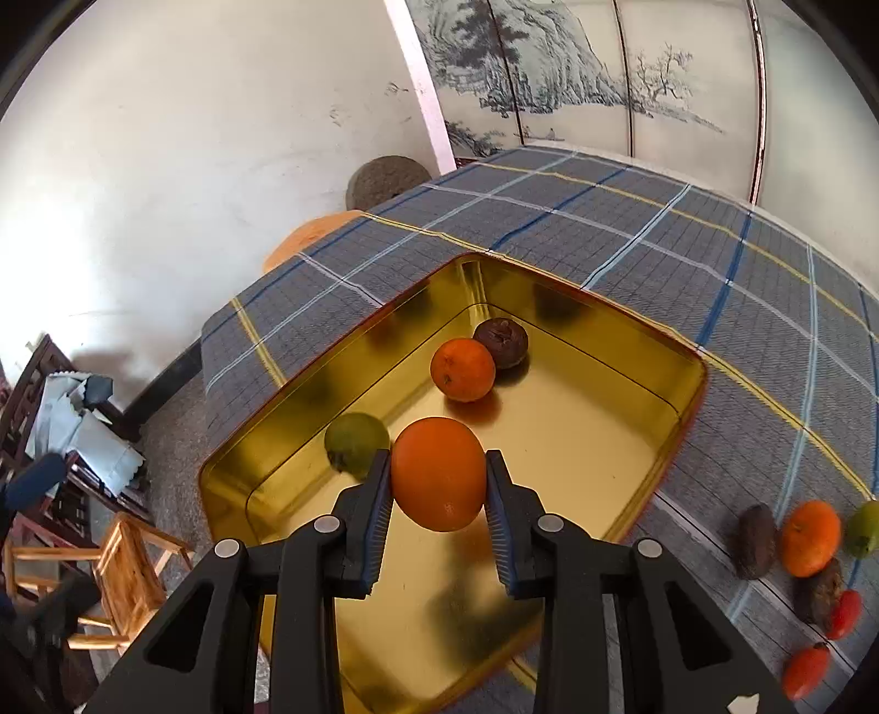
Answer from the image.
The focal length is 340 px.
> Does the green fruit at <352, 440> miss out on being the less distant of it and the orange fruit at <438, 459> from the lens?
Yes
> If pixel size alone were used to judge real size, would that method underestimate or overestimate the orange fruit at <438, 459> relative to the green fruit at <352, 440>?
Overestimate
